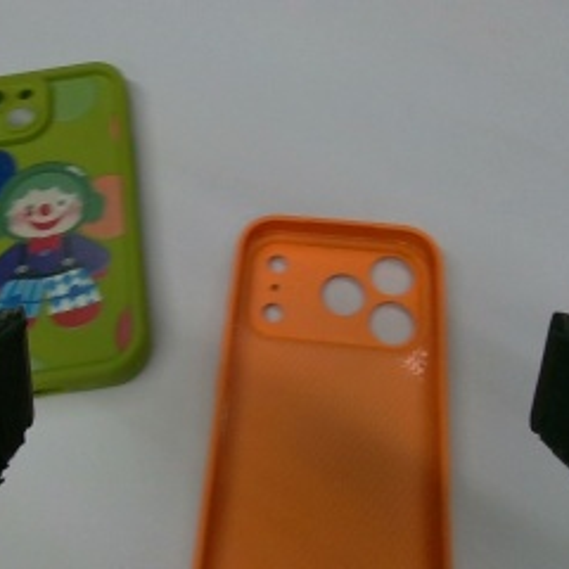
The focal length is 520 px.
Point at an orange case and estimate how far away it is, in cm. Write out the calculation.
Location: (328, 480)
Opposite edges: (219, 392), (444, 392)
Span in pixels = 444 - 219 = 225 px
Physical span ≈ 7.6 cm
Distance from the camera = focal length * physical span / span in pixels = 520 * 7.6 / 225 = 17.6 cm
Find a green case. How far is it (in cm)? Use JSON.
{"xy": [46, 238], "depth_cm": 20.0}
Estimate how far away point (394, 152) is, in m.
0.217
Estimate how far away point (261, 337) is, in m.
0.187
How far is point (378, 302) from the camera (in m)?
0.189
